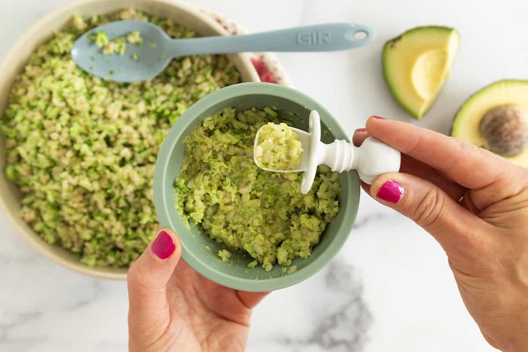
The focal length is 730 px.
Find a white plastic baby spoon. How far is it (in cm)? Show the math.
Position in the image: (340, 156)
Opposite edges: (253, 148), (400, 161)
Size in pixels = sqrt((400 - 253)^2 + (161 - 148)^2) = 148 px
True size: about 7.6 cm
Depth = focal length * true size / size in pixels = 730 * 7.6 / 148 = 37.5 cm
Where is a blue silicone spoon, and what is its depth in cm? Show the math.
Position in the image: (213, 45)
Opposite edges: (71, 55), (375, 34)
Size in pixels = sqrt((375 - 71)^2 + (55 - 34)^2) = 305 px
True size: about 20.5 cm
Depth = focal length * true size / size in pixels = 730 * 20.5 / 305 = 49.1 cm
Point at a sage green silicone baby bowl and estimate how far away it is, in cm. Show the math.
Position in the image: (207, 246)
Opposite edges: (236, 84), (263, 290)
Size in pixels = sqrt((263 - 236)^2 + (290 - 84)^2) = 208 px
True size: about 11.2 cm
Depth = focal length * true size / size in pixels = 730 * 11.2 / 208 = 39.3 cm
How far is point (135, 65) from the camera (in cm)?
49.9
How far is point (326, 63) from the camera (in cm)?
53.0
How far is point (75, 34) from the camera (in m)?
0.499
